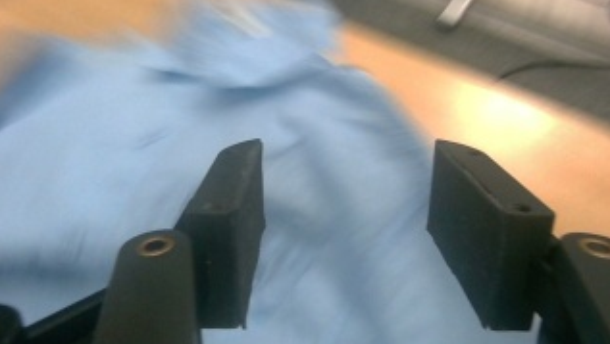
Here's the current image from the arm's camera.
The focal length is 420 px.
What is the depth value of the spot at pixel (45, 200)? In cm, please. 29.9 cm.
Is the spot at pixel (16, 294) further away from the camera than the spot at pixel (362, 72)? Return a boolean. False
what is distance between the spot at pixel (328, 177) and the spot at pixel (297, 264)
In cm, please. 7.4 cm.
depth from camera for the spot at pixel (412, 266)
In cm, please. 28.8 cm.
Give me the depth of the spot at pixel (508, 68). In cm, please. 137.1 cm.
Estimate how far from the lens the spot at pixel (328, 177) is. In cm, please. 32.5 cm.
What's the depth of the spot at pixel (297, 264) in this frame? In cm, please. 28.4 cm.
